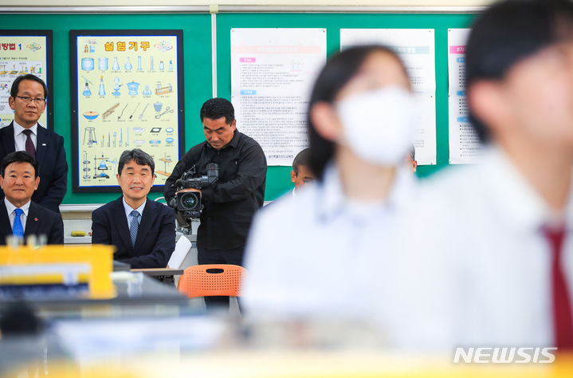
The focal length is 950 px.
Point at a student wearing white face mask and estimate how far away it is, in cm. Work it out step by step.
Location: (340, 198)
Edges: (297, 316), (388, 50)
Size in the image = sqrt((388 - 297)**2 + (316 - 50)**2) = 281 px
Real size ~ 77.9 cm
Distance = focal length * real size / size in the image = 950 * 77.9 / 281 = 263.4 cm
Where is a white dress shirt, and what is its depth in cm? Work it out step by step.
Location: (320, 251)
Edges: (244, 302), (413, 186)
Size in the image = sqrt((413 - 244)**2 + (302 - 186)**2) = 205 px
Real size ~ 57.1 cm
Distance = focal length * real size / size in the image = 950 * 57.1 / 205 = 264.6 cm
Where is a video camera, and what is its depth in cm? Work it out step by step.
Location: (193, 198)
Edges: (178, 222), (209, 163)
Size in the image = sqrt((209 - 178)**2 + (222 - 163)**2) = 67 px
Real size ~ 34.2 cm
Distance = focal length * real size / size in the image = 950 * 34.2 / 67 = 484.9 cm
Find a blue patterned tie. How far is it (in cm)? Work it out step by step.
Location: (134, 226)
Edges: (133, 246), (135, 210)
Size in the image = sqrt((135 - 133)**2 + (246 - 210)**2) = 36 px
Real size ~ 17.6 cm
Distance = focal length * real size / size in the image = 950 * 17.6 / 36 = 464.4 cm
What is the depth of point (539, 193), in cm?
244.8
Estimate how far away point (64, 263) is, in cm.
282.0
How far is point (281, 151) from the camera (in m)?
5.865
